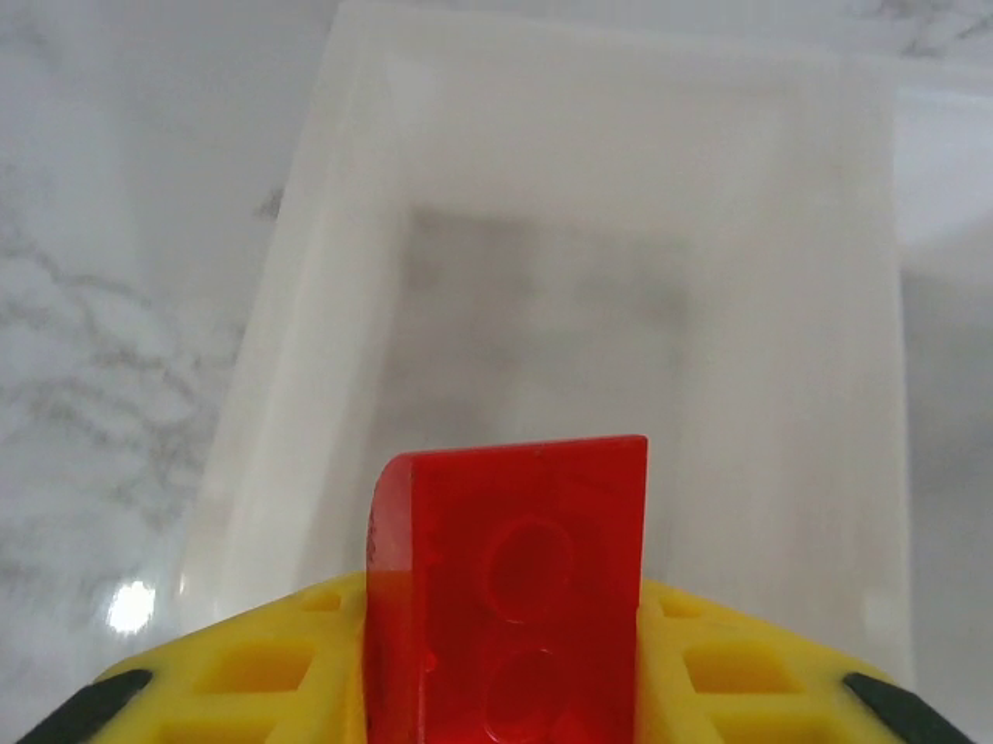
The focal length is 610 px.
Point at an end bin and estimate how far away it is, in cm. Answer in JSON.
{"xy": [303, 281], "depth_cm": 12.7}
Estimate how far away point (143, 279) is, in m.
0.21
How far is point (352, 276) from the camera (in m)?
0.15
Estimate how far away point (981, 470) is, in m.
0.19
